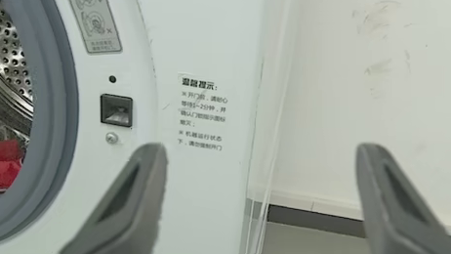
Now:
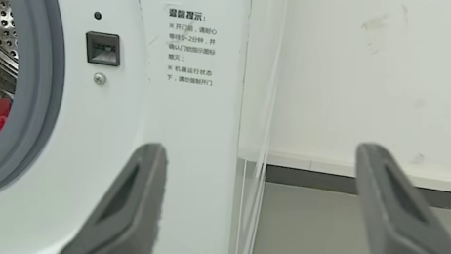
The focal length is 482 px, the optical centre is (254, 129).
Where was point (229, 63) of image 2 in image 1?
[239, 130]
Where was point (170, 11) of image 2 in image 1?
[183, 80]
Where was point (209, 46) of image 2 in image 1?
[219, 113]
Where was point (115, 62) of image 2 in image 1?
[128, 122]
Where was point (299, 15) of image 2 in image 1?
[303, 58]
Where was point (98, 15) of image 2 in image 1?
[112, 78]
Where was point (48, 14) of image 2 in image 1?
[64, 75]
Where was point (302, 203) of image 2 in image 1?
[303, 244]
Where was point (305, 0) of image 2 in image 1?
[309, 44]
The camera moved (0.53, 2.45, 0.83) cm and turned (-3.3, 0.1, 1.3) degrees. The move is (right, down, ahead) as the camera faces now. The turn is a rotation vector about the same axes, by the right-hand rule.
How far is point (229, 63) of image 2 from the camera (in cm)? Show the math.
Same point in image 1: (239, 130)
Lens distortion: small
With the camera's turn undone = (239, 130) rotated by (3.3, -0.1, -1.3) degrees = (238, 103)
Parallax in y = 103 − 63 = 40 px
Pixels from centre = 103 − 129 = -26 px
Depth = (focal length × move down − pixels from centre × move ahead) / parallax = (482 × 2.45 − (-26) × 0.83) / 40 = (1180.9 − (-21.58)) / 40 = 1202.48 / 40 = 30.1 cm
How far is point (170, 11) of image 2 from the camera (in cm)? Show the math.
Same point in image 1: (183, 80)
Lens distortion: small
With the camera's turn undone = (183, 80) rotated by (3.3, -0.1, -1.3) degrees = (180, 53)
Parallax in y = 53 − 11 = 42 px
Pixels from centre = 53 − 129 = -76 px
Depth = (focal length × move down − pixels from centre × move ahead) / parallax = (482 × 2.45 − (-76) × 0.83) / 42 = (1180.9 − (-63.08)) / 42 = 1243.98 / 42 = 29.6 cm
